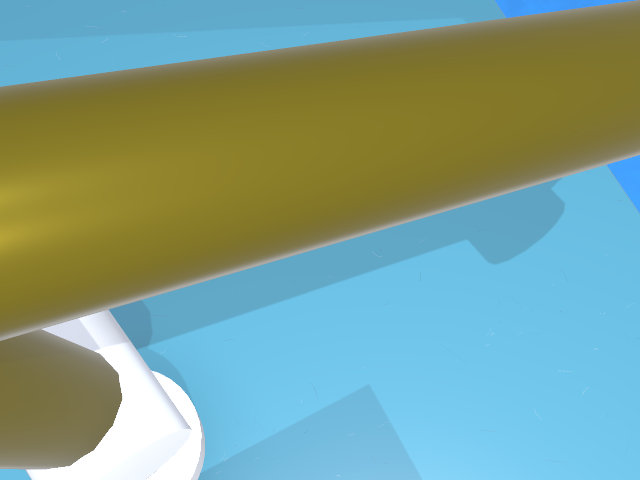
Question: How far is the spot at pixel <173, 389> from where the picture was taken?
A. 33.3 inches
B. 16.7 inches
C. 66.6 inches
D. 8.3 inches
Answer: B

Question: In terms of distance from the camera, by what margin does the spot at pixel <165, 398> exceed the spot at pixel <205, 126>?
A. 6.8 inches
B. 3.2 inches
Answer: A

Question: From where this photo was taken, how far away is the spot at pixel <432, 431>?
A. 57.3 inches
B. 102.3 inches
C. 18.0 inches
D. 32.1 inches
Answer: C

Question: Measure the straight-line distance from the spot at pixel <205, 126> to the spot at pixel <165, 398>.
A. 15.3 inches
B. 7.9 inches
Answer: B

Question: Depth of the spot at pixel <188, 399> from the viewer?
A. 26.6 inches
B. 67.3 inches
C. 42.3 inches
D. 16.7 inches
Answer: D

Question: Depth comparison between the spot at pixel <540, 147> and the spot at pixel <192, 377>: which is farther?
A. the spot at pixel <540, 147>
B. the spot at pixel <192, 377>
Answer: B

